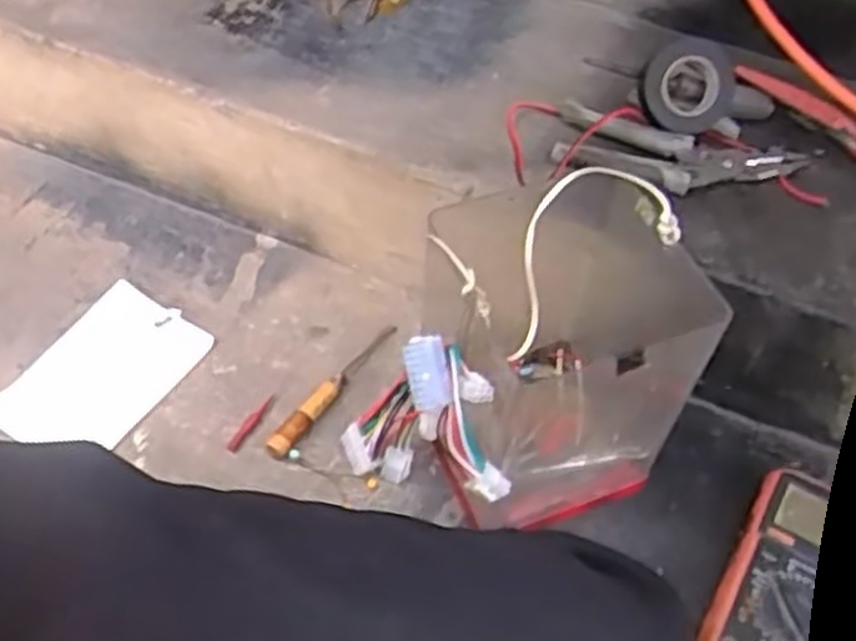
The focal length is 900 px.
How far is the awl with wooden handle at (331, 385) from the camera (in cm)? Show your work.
Edges: (390, 325), (274, 457)
Actual span parallel to the image plane: about 13.2 cm
Apparent span = sqrt((390 - 274)^2 + (457 - 325)^2) = 176 px
Depth = focal length * actual span / apparent span = 900 * 13.2 / 176 = 67.5 cm
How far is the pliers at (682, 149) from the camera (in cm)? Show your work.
Edges: (558, 110), (801, 168)
Actual span parallel to the image plane: about 18.2 cm
Apparent span = sqrt((801 - 558)^2 + (168 - 110)^2) = 250 px
Depth = focal length * actual span / apparent span = 900 * 18.2 / 250 = 65.5 cm
